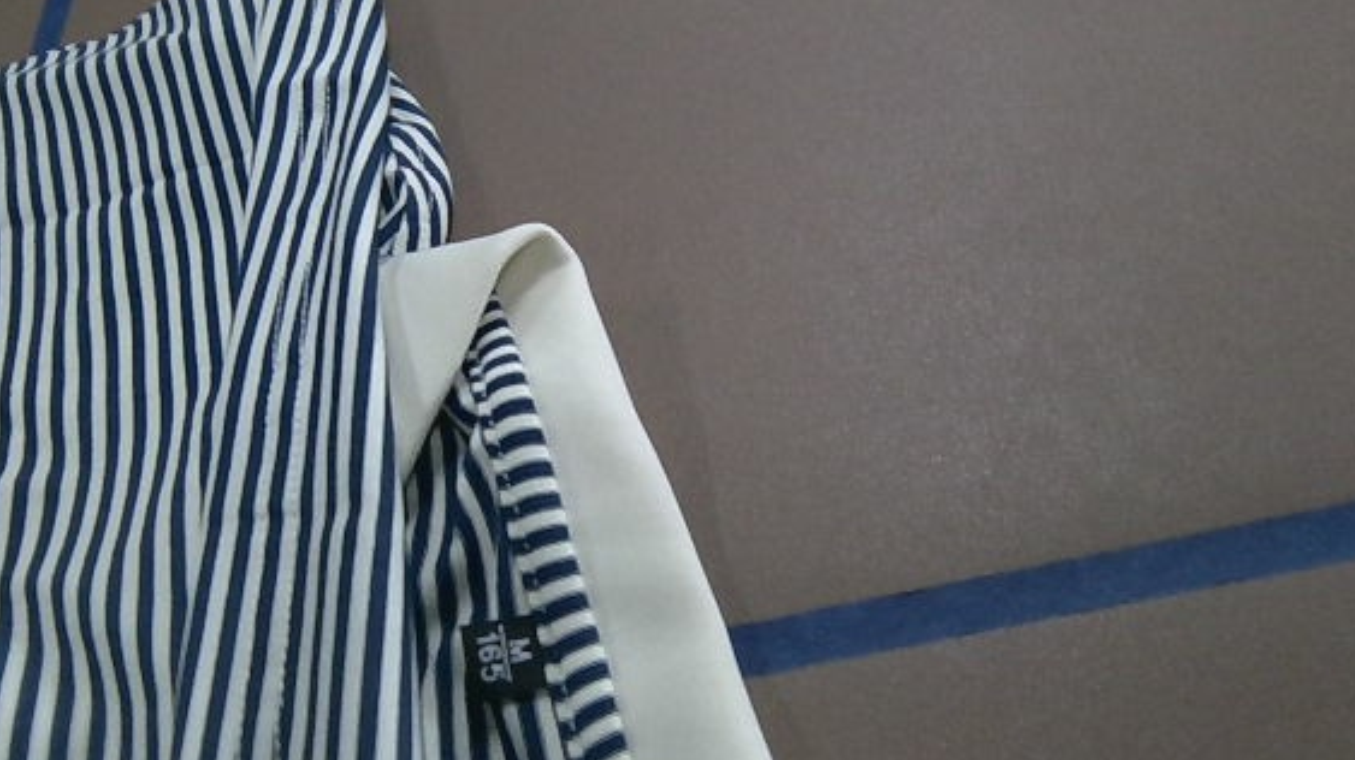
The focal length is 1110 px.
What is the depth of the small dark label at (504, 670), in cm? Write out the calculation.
Physical span ≈ 1.3 cm
Opposite edges: (497, 623), (509, 699)
Span in the image = sqrt((509 - 497)^2 + (699 - 623)^2) = 77 px
Depth = focal length * physical span / span in the image = 1110 * 1.3 / 77 = 18.7 cm
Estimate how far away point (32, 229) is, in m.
0.282
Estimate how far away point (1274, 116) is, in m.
0.235
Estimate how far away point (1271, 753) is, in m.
0.169
